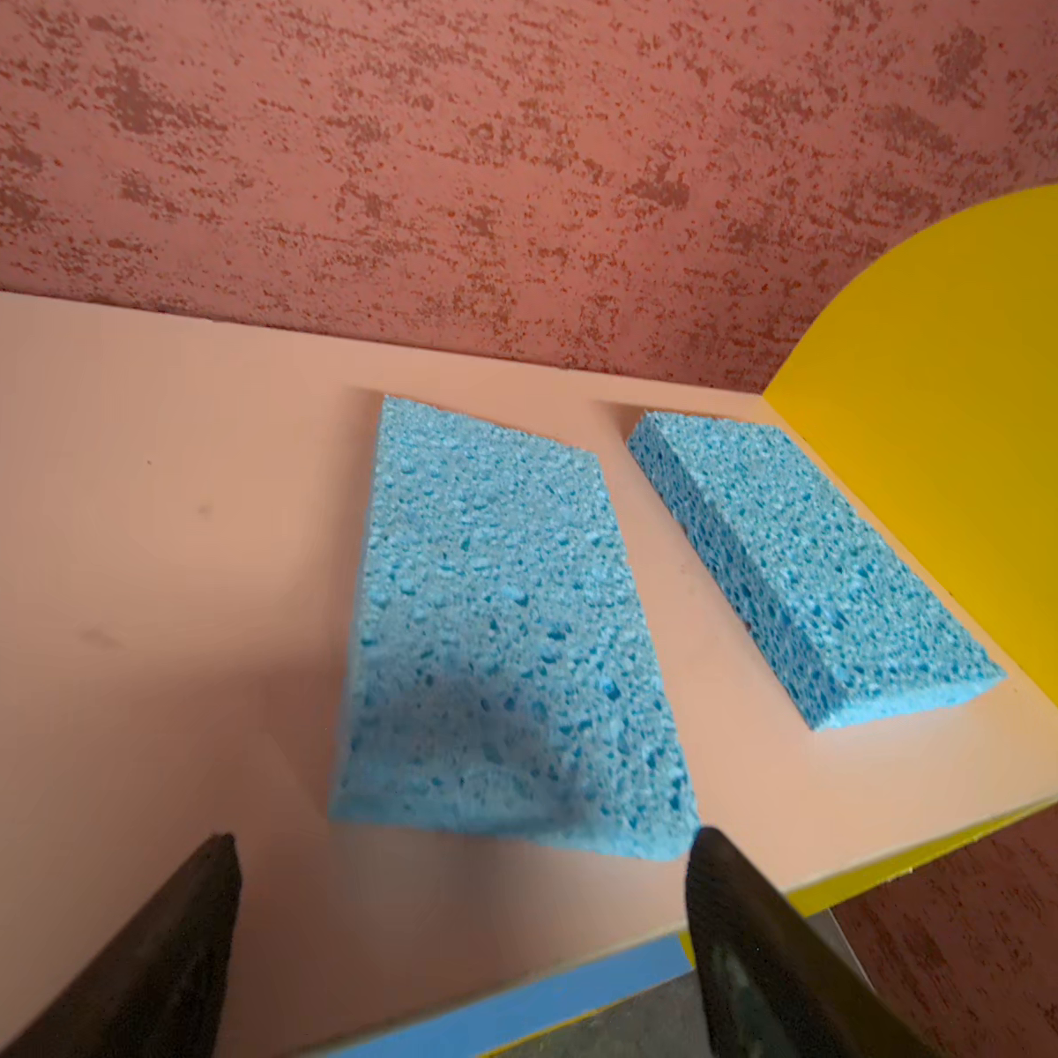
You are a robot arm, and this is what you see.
Q1. How wide must the gripper open to fit around the light blue sponge @ (x=506, y=721)?
1: 4 centimeters
2: 7 centimeters
A1. 2

Q2. How far from the camera would you say the light blue sponge @ (x=506, y=721) is?
1: 25 centimeters
2: 12 centimeters
3: 111 centimeters
4: 53 centimeters
A2. 2

